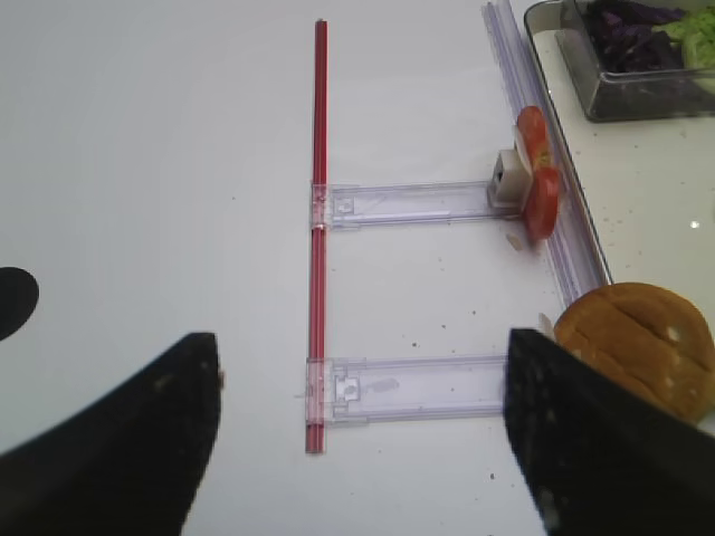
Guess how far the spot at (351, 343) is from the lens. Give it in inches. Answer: The image puts the spot at (351, 343) at a depth of 13.8 inches.
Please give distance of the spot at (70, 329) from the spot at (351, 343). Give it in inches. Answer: Straight-line distance, the spot at (70, 329) to the spot at (351, 343): 7.3 inches.
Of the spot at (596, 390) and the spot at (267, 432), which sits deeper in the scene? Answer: Of the spot at (596, 390) and the spot at (267, 432), the one farther from the camera is the spot at (267, 432).
